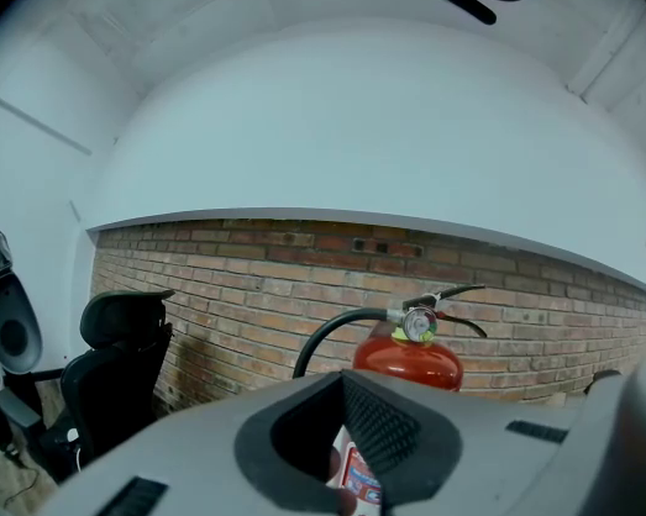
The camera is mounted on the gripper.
Where along the depth axis is the extinguisher at x=405, y=359, counting from the camera in centimetres?
=> Estimated at 15.5cm.
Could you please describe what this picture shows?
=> A wide-angle view from a gripper shows a red fire extinguisher in front of a brick wall, with white surfaces above and a black chair on the left.
How far from the extinguisher at x=405, y=359 is the brick wall at x=256, y=295 in centimetres?
=> My estimate is 59.6cm.
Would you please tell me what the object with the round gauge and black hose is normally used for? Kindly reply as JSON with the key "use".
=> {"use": "putting out small fires"}
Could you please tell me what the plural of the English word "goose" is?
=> Geese
